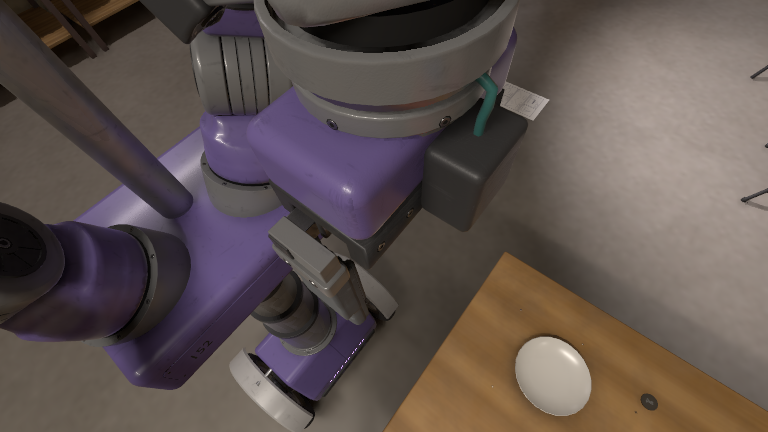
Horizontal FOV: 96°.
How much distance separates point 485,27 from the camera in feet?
0.26

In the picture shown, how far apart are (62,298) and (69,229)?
0.08 meters

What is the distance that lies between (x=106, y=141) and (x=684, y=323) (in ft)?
6.37

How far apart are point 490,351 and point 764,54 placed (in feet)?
9.79

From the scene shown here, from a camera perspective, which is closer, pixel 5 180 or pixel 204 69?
pixel 204 69

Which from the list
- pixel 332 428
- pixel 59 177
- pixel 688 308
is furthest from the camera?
pixel 59 177

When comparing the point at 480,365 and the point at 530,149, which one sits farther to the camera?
the point at 530,149

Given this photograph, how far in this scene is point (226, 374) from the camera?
1.45m

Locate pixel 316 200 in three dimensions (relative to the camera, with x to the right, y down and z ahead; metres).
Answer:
(-0.021, -0.005, 0.107)

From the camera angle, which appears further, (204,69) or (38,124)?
(38,124)

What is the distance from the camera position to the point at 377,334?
1.49 meters

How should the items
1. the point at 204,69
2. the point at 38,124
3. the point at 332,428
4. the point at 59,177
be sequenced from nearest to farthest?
the point at 204,69 → the point at 332,428 → the point at 59,177 → the point at 38,124

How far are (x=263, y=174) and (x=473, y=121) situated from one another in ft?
1.38

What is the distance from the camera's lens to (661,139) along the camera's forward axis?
191.5 cm

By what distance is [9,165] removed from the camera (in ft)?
6.93

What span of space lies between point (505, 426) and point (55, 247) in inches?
25.28

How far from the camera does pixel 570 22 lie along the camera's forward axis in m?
2.47

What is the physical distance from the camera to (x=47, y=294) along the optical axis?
35.3 centimetres

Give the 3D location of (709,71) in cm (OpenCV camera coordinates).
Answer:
(200.0, -88.8, 215.1)

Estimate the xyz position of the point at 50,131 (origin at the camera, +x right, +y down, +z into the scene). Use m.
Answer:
(-2.134, -0.541, 2.240)

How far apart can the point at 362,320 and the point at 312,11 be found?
16.7cm

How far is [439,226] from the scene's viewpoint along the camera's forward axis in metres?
1.73

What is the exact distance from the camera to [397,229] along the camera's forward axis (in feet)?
0.44
